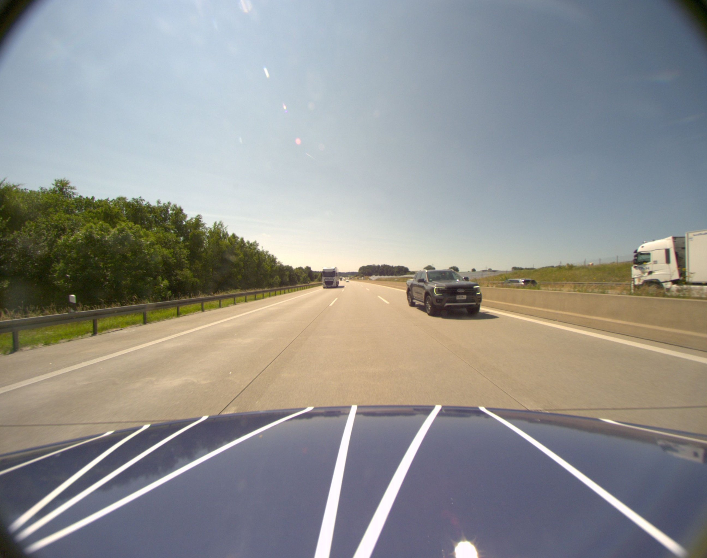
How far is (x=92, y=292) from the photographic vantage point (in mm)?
16052

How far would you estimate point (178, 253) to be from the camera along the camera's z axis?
29.3 meters

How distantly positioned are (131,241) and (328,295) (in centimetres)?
1539

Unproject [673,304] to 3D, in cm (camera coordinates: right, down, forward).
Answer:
(688, 50, 536)

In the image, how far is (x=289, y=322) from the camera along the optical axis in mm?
10036

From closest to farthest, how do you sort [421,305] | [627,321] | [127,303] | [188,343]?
1. [627,321]
2. [188,343]
3. [421,305]
4. [127,303]

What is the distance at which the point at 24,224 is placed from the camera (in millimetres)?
17975

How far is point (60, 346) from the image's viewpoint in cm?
766

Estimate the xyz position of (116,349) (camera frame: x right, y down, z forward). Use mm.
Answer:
(-6433, 1825, 6700)

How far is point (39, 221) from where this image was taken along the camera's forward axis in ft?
56.9

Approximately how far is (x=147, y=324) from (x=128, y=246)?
31.3 feet

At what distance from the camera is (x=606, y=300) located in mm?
6501

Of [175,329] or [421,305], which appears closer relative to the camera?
[175,329]

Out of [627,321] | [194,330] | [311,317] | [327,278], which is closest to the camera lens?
[627,321]

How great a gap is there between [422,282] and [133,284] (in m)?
19.1

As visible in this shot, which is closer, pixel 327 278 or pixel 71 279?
pixel 71 279

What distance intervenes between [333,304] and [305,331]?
7.99 m

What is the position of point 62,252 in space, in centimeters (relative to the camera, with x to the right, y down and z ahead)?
(-1886, -188, 1598)

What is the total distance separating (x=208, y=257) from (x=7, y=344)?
36.1 meters

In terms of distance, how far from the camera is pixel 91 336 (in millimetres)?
8522

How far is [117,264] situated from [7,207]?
32.5 ft

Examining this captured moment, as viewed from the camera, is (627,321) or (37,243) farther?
(37,243)

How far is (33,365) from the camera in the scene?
5525 mm
